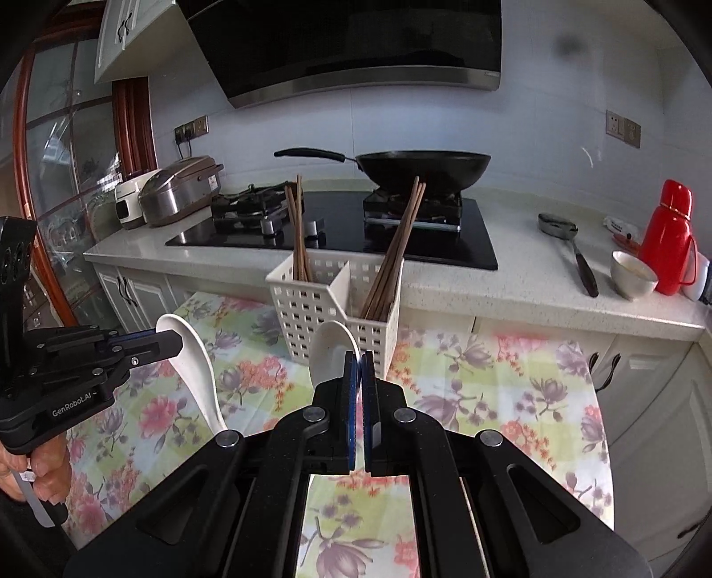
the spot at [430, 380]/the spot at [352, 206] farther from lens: The spot at [352, 206]
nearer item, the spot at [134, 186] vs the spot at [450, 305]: The spot at [450, 305]
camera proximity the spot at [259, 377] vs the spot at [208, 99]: The spot at [259, 377]
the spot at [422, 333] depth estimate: 42.0 centimetres
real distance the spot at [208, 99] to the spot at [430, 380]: 133.4 centimetres
